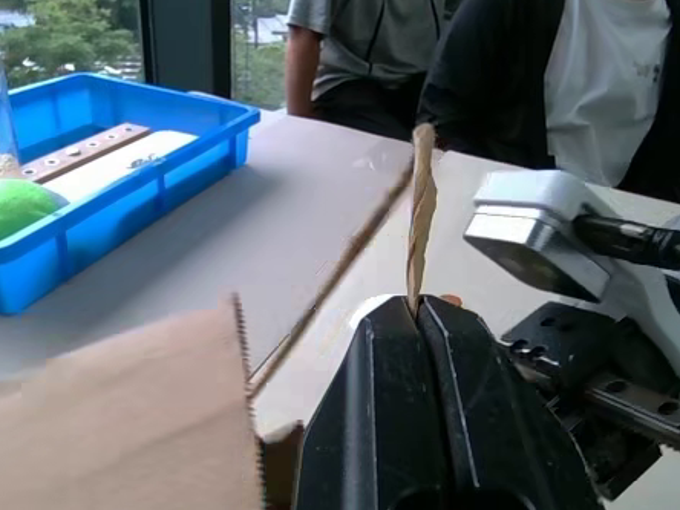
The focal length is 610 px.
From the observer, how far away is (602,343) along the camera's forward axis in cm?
20.4

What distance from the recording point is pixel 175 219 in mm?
546

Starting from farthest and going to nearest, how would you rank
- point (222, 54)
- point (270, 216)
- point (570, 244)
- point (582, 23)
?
point (222, 54)
point (582, 23)
point (270, 216)
point (570, 244)

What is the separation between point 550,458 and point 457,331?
2.0cm

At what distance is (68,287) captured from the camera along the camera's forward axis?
1.447 ft

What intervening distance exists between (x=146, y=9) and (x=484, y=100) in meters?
0.753

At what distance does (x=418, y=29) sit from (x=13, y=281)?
110.5cm

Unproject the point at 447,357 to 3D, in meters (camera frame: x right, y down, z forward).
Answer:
(0.013, 0.012, 0.072)

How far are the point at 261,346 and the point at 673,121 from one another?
0.868m

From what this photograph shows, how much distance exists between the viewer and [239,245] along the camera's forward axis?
51.3 centimetres

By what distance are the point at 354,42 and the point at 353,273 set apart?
916mm

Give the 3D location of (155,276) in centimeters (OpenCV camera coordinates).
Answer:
(-13.9, 1.7, 46.3)

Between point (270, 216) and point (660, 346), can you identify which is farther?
point (270, 216)

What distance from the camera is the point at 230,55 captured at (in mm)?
1313

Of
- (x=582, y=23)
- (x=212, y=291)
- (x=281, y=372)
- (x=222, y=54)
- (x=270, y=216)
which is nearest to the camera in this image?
(x=281, y=372)

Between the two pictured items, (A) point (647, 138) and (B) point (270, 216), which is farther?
(A) point (647, 138)

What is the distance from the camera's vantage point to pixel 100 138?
23.80 inches

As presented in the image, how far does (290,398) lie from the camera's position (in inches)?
14.02

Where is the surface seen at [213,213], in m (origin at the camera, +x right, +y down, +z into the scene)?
(-0.115, -0.037, 0.561)

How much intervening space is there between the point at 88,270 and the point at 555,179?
372mm

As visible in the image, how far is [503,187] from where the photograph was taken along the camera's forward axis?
8.30 inches

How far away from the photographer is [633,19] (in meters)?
0.949

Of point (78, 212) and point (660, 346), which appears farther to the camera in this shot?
point (78, 212)
